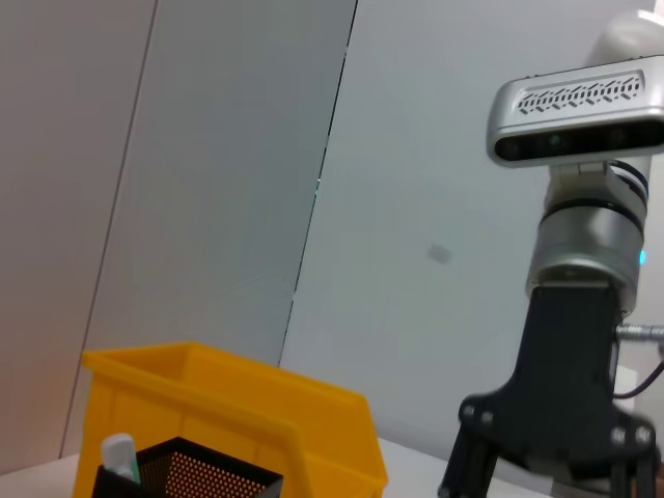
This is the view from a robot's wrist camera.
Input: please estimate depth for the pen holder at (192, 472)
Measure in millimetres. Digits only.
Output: 367
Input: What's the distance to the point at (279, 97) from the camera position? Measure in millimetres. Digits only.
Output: 790
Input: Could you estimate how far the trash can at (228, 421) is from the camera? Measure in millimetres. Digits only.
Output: 430
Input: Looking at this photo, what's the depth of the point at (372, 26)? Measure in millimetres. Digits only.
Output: 915
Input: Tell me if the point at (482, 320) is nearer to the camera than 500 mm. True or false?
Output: False
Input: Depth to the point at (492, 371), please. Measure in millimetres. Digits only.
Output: 842
